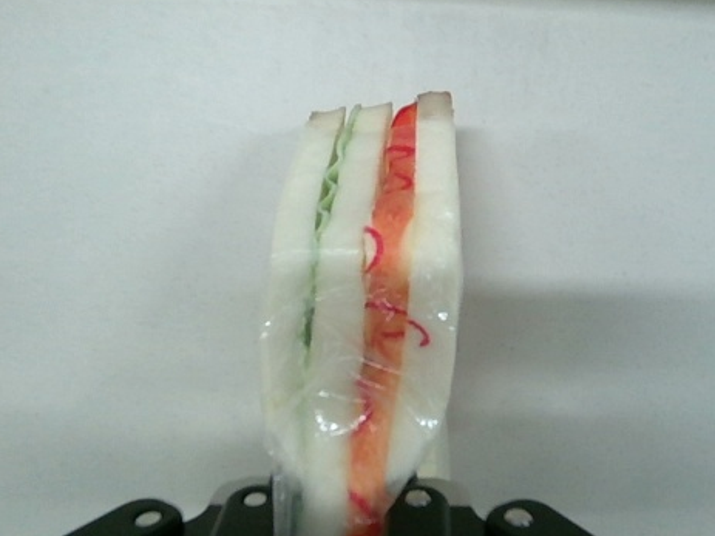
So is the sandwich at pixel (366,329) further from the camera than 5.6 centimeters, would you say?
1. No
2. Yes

2.

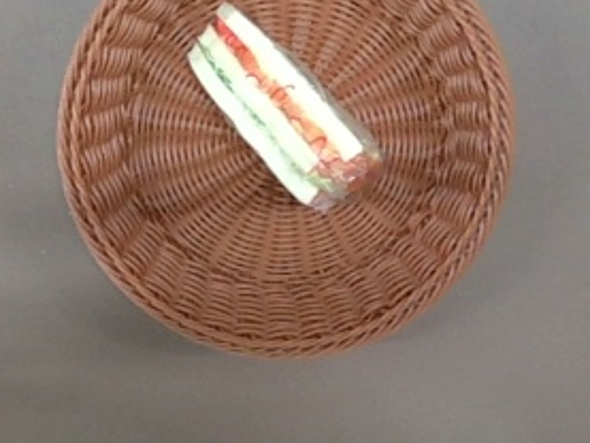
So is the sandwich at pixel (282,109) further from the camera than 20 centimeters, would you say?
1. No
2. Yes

2.

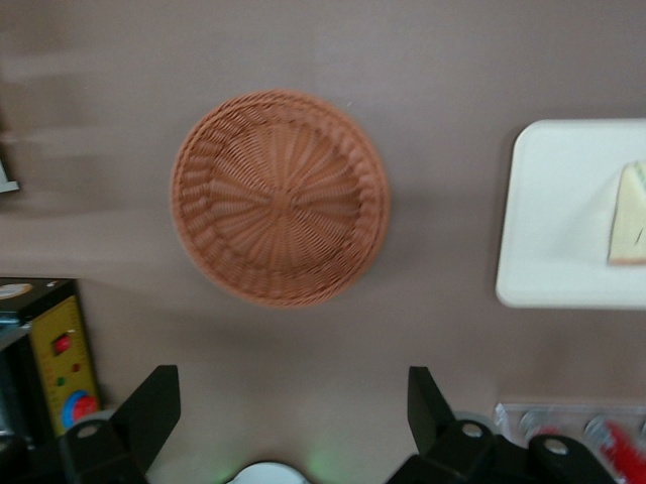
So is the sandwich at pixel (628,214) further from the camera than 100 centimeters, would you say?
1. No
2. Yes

1.

